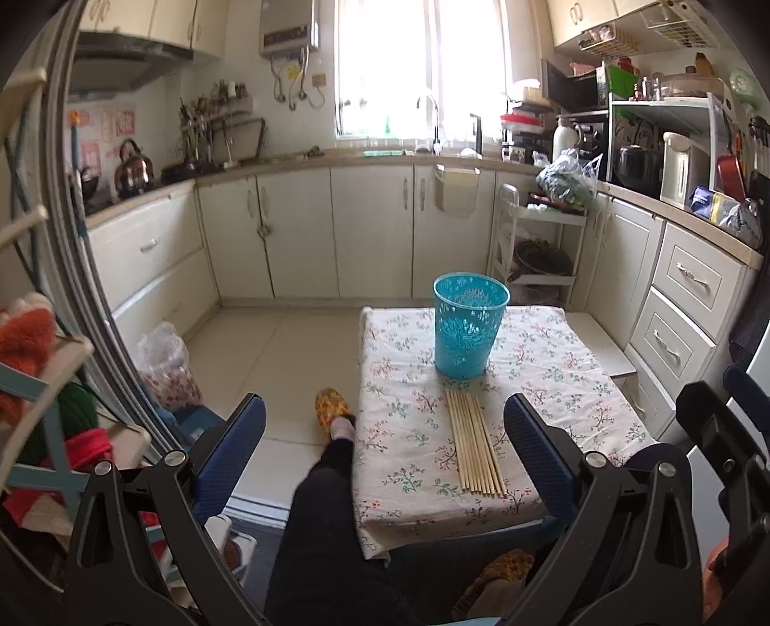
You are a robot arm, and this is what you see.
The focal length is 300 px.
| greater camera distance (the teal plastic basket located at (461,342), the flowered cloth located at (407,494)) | teal plastic basket |
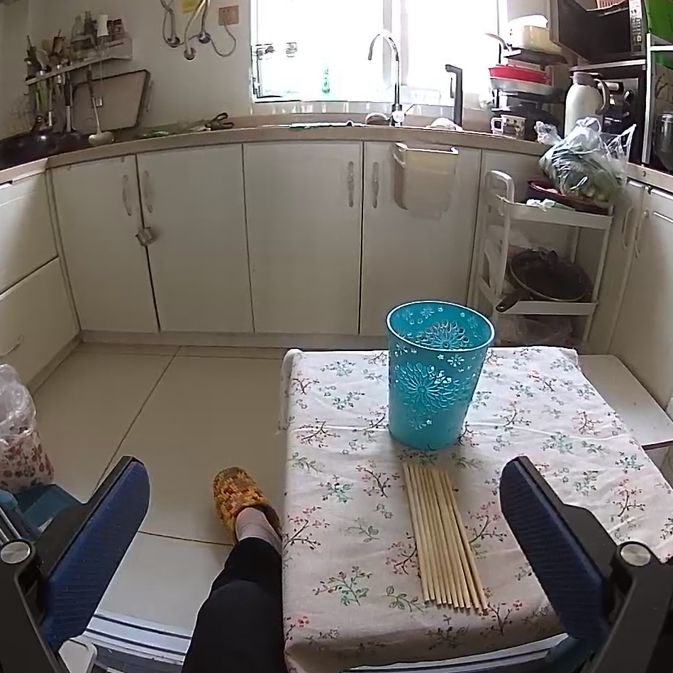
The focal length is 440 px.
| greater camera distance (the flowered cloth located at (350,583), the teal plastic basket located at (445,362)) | teal plastic basket |
